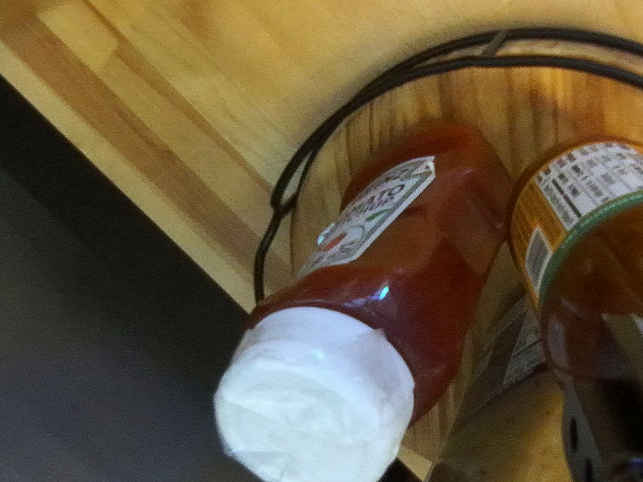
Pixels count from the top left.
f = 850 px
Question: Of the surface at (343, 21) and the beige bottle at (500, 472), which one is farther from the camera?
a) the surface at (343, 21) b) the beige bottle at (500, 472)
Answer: a

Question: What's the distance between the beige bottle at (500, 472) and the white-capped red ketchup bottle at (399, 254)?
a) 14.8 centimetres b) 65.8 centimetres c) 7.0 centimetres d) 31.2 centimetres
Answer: c

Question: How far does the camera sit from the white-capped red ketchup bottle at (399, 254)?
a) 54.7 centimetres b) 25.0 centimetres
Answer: b

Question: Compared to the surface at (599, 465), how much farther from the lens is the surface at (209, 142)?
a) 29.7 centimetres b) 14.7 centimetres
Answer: a

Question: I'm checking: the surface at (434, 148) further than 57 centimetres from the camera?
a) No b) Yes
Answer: a

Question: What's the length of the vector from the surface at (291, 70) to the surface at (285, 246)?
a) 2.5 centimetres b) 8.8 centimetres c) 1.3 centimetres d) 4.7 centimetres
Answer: b

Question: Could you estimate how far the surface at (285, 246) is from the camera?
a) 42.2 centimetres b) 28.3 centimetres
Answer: a

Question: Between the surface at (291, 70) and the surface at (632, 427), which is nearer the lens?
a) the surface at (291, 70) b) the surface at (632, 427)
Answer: b

